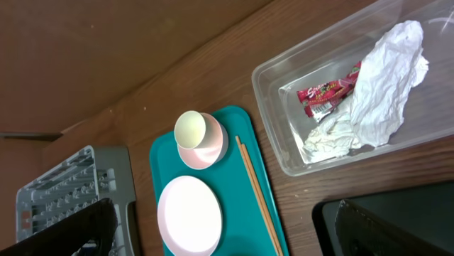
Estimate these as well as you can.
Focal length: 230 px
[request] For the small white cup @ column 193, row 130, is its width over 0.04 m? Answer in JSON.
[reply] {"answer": true}
